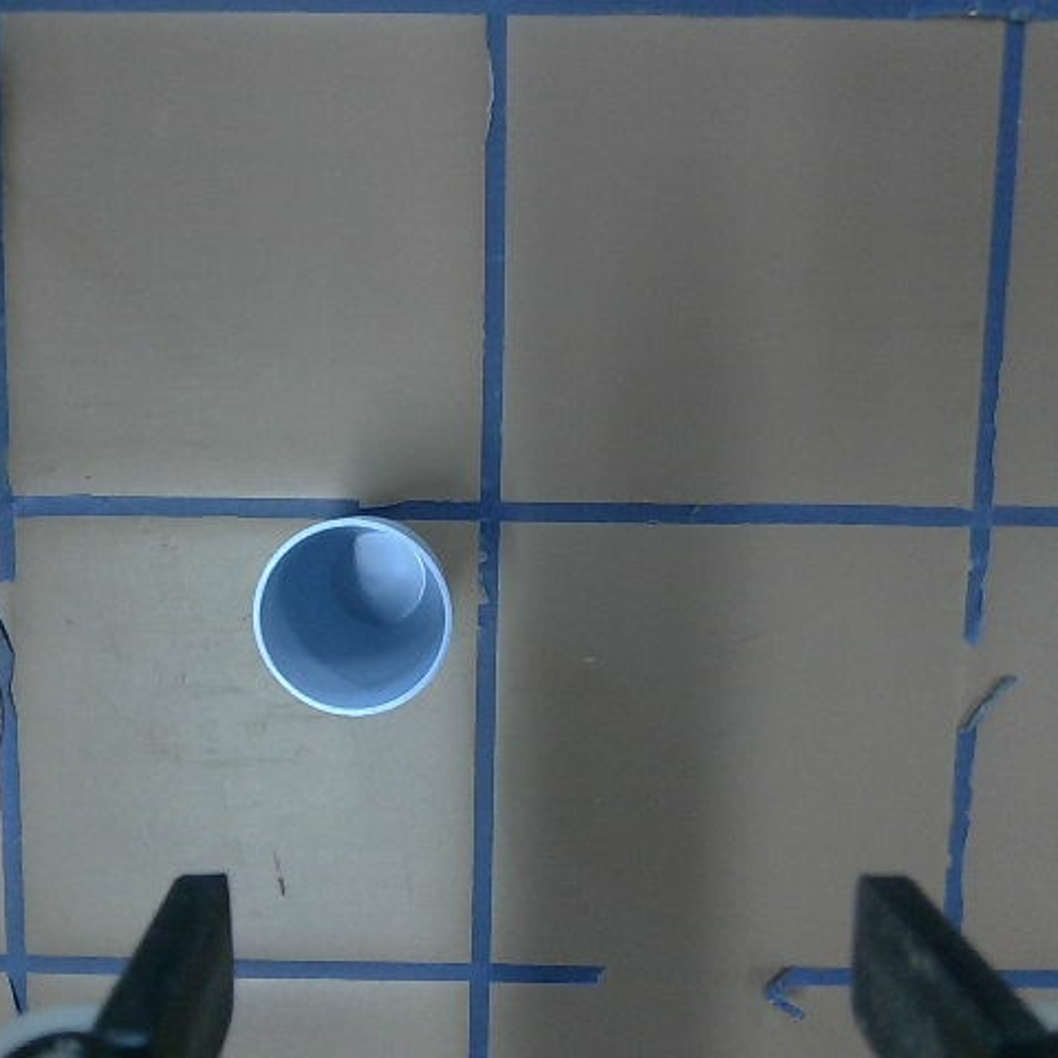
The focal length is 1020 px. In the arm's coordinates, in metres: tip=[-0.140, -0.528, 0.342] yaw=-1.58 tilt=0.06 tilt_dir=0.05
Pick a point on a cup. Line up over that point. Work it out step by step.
Cup: pixel (353, 616)
Going straight down, the gripper lands at: (489, 609)
Error right in the image ≈ -0.068 m
Error up in the image ≈ -0.002 m
Image right, in the arm's axes = (cos(yaw), sin(yaw)) = (cos(-1.58), sin(-1.58)) = (-0.009, -1.000)
Image up, in the arm's axes = (-sin(yaw), cos(yaw)) = (1.000, -0.009)
Move = error right × image right + error up × image up = -0.068 × (-0.009, -1.000) + (-0.002) × (1.000, -0.009) = (-0.001, 0.068) m
Target = tip + move = (-0.140, -0.528) + (-0.001, 0.068) = (-0.141, -0.460) m
Length of the move = √((-0.001)² + 0.068²) = 0.068 m
Already lined up (within 0.02 m)? 0.068 ≥ 0.02, so no
